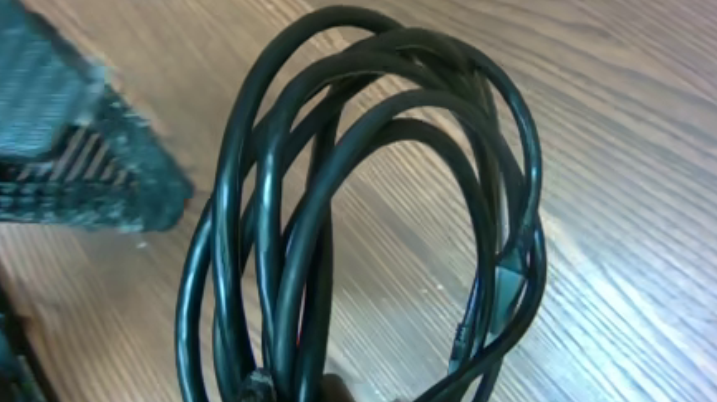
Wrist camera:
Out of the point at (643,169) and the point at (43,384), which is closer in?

The point at (643,169).

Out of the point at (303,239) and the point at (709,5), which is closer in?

The point at (303,239).

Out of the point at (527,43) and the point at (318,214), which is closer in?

The point at (318,214).

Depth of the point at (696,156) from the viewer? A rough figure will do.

Approximately 35 cm.

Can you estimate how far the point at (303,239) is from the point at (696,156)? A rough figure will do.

Approximately 34 cm.

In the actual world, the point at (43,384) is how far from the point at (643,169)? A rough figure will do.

About 47 cm apart.

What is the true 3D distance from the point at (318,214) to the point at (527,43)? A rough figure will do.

My estimate is 35 cm.

